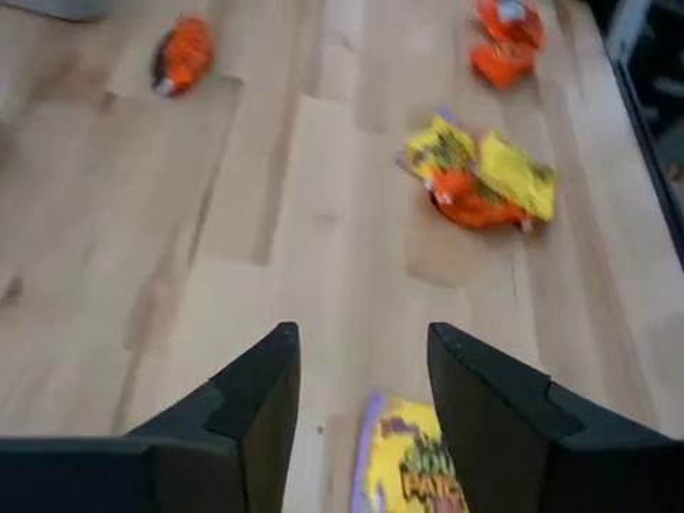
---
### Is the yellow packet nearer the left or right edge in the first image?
right

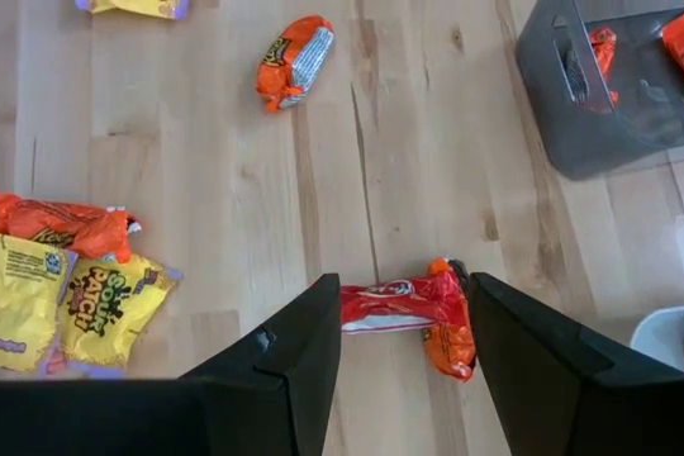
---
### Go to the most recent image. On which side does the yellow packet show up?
left

